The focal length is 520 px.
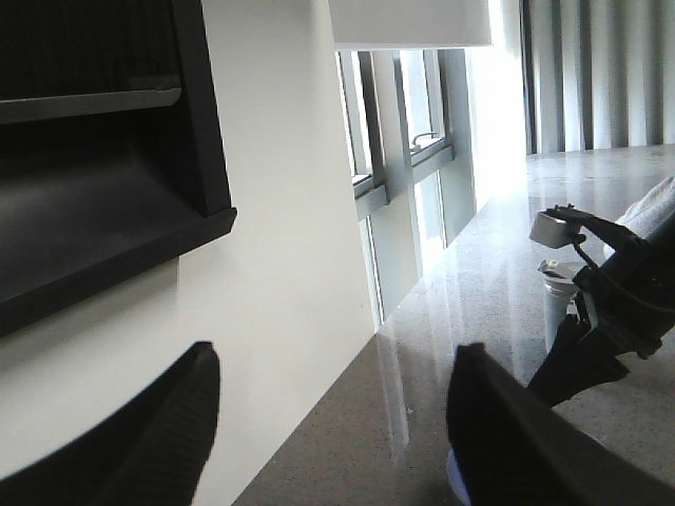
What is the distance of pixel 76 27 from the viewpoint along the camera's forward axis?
353 mm

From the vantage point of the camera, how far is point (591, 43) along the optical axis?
7.234 ft

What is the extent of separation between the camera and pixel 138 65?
1.265 ft

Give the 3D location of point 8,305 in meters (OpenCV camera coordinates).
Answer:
(-0.183, 0.041, 0.292)

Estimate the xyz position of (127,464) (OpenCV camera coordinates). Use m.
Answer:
(-0.027, 0.030, 0.068)

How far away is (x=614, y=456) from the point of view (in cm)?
7.2

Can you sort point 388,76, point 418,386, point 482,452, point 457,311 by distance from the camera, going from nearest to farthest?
point 482,452, point 418,386, point 457,311, point 388,76

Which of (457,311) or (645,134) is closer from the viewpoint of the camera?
(457,311)

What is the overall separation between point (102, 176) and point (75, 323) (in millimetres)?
114

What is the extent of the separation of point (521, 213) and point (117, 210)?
1293mm

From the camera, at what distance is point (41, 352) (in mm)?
375

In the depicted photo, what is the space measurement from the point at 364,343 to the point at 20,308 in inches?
24.30

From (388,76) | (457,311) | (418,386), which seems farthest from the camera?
(388,76)

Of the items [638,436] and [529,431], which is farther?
[638,436]

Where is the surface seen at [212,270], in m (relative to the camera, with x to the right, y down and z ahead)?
(-0.128, 0.039, 0.531)

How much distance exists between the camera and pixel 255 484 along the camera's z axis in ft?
1.902

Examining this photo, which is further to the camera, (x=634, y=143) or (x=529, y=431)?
(x=634, y=143)

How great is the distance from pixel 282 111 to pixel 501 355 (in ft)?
1.547

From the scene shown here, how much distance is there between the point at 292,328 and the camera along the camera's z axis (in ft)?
2.174

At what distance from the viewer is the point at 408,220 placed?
1788 millimetres

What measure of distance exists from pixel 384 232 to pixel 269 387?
4.107 feet

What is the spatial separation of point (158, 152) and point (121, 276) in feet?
0.364

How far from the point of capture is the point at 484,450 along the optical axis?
0.294ft
